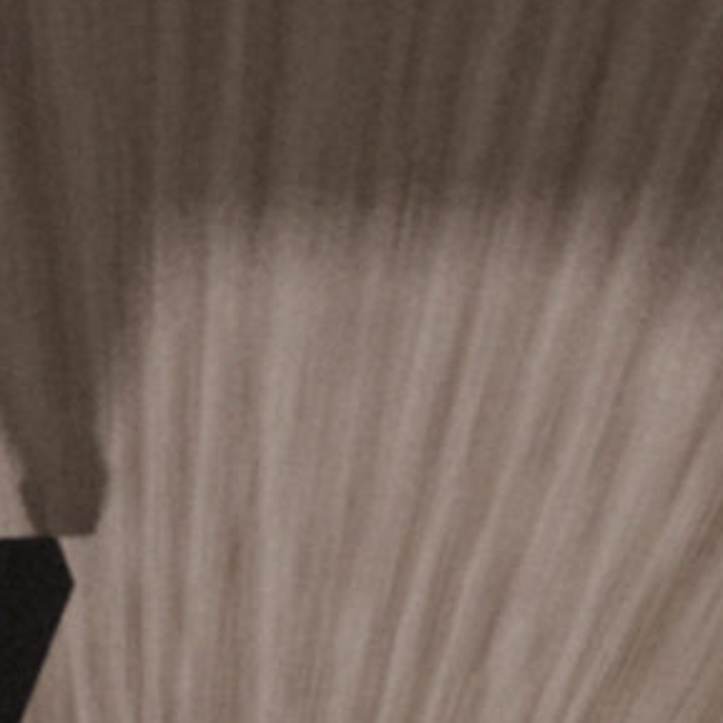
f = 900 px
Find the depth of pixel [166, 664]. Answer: 127 millimetres
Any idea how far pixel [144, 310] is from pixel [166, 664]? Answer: 57 millimetres
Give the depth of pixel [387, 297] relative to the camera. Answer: 95 millimetres
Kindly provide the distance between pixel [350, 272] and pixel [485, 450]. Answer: 28 millimetres
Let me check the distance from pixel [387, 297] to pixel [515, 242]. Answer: 14 millimetres
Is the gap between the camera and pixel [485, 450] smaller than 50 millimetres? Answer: no
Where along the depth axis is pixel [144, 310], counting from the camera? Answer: 96 millimetres
